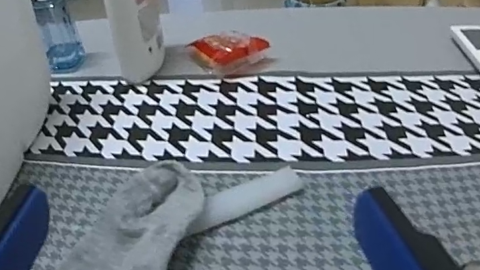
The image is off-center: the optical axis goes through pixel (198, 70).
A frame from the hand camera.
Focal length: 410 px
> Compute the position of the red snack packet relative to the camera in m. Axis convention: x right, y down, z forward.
[0.027, -0.025, 0.378]
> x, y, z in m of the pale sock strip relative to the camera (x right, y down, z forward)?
[0.032, 0.074, 0.244]
